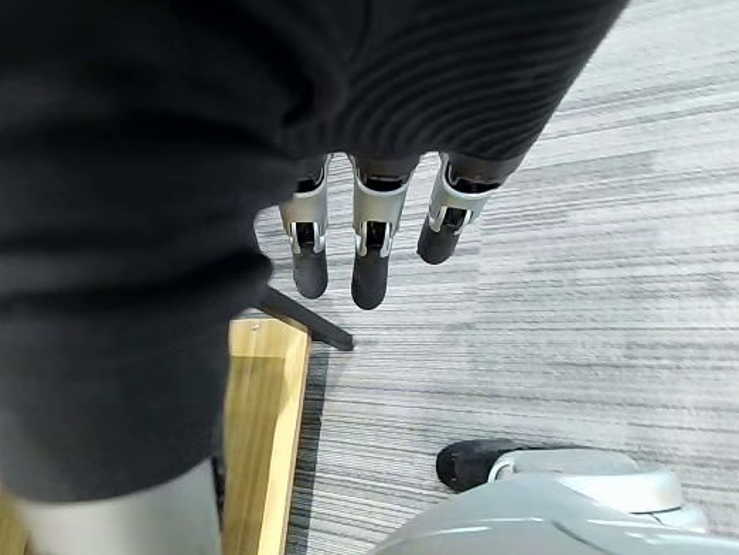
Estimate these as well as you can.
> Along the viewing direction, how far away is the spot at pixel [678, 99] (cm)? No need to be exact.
The spot at pixel [678, 99] sits about 58 cm away.
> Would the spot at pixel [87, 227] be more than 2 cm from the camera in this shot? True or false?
True
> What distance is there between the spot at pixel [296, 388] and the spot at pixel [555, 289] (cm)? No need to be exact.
Somewhere around 35 cm.
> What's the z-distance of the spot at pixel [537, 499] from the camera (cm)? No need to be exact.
12 cm from the camera.
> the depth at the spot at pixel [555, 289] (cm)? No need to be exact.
Roughly 56 cm.
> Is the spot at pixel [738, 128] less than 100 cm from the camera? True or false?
True
